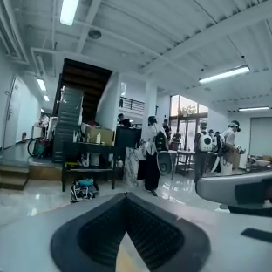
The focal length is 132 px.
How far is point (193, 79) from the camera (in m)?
3.383
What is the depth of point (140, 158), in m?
2.693
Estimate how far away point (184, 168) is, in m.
4.019
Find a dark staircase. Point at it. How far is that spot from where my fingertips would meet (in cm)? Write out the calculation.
Where the fingertips would meet: pixel (132, 193), depth ≈ 11.0 cm
Dark staircase: pixel (91, 87), depth ≈ 372.8 cm
Ahead = object depth - fingertip depth = 372.8 - 11.0 = 361.8 cm
Right of the fingertips ≈ -96.1 cm
Down from the fingertips ≈ -137.4 cm
Straight-line distance = √(ahead² + right² + down²) = √(361.8² + (-96.1)² + (-137.4)²) = 398.8 cm
